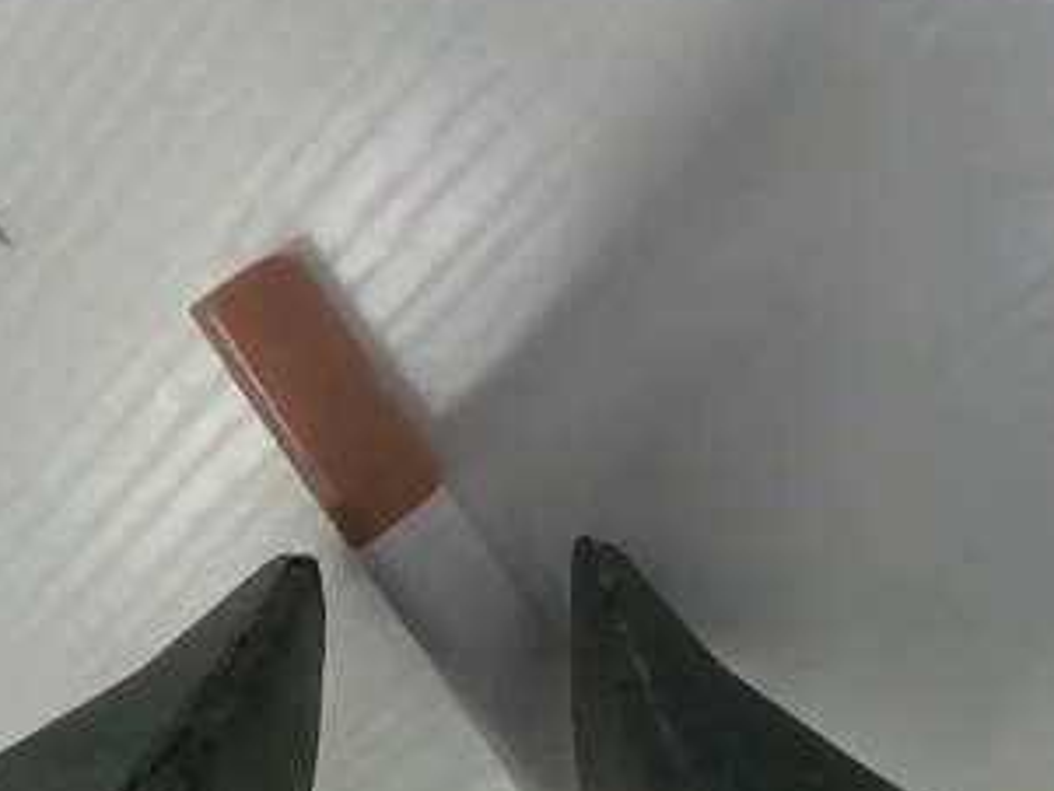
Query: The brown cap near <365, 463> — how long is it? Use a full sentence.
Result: The longest visible dimension of the brown cap near <365, 463> is 30 millimetres.
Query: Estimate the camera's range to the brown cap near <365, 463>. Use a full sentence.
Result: The scene depth at the brown cap near <365, 463> is 144 millimetres.
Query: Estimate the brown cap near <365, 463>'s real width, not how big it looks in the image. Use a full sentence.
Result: The breadth of the brown cap near <365, 463> is about 12 millimetres.
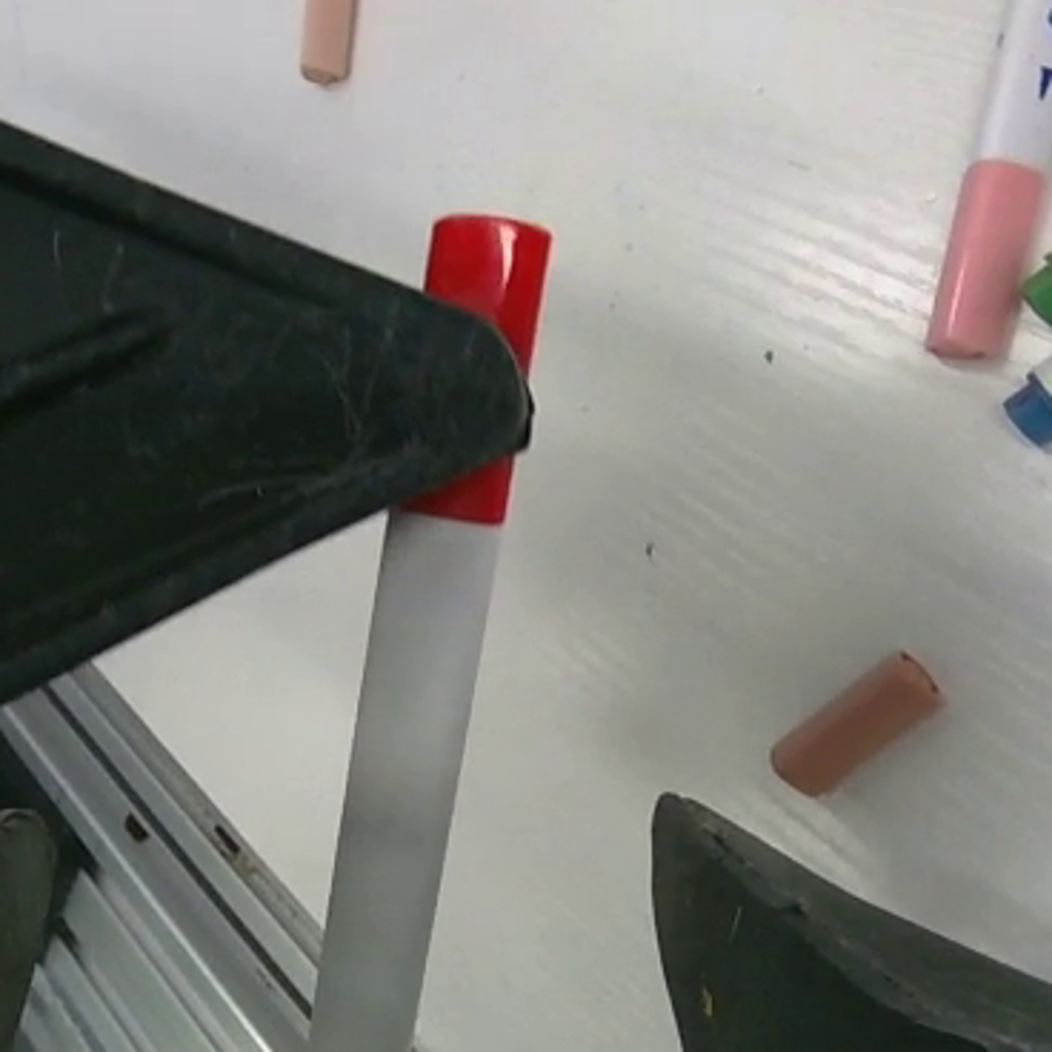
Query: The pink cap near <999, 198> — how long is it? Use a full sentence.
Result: The longest visible dimension of the pink cap near <999, 198> is 32 millimetres.
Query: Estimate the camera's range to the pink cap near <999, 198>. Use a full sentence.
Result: The scene depth at the pink cap near <999, 198> is 186 millimetres.
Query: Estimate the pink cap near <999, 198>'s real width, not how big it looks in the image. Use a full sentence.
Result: The breadth of the pink cap near <999, 198> is about 12 millimetres.
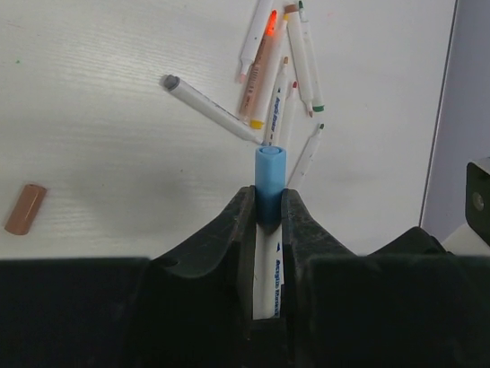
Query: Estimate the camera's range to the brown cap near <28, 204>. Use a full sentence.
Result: The scene depth at the brown cap near <28, 204> is 218 millimetres.
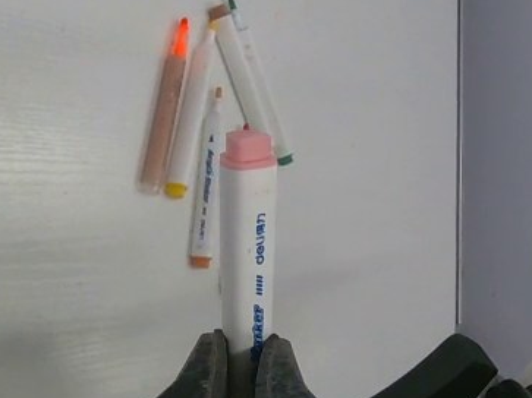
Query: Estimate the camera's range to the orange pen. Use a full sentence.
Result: The scene depth at the orange pen is 326 millimetres.
